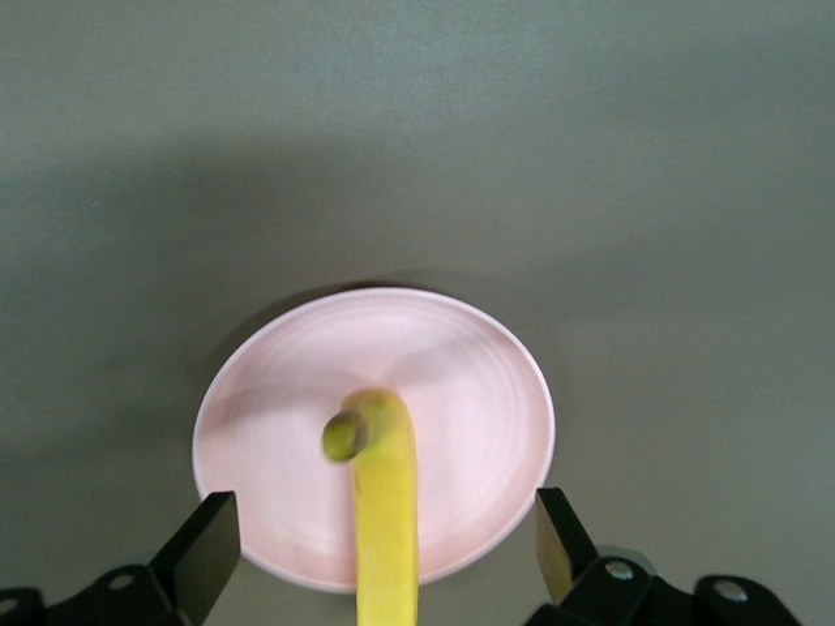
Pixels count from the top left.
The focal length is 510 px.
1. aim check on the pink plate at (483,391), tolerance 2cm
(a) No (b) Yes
a
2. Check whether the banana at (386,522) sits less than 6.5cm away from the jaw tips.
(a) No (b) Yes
a
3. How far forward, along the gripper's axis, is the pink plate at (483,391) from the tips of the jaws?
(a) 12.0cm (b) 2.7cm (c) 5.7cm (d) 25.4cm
a
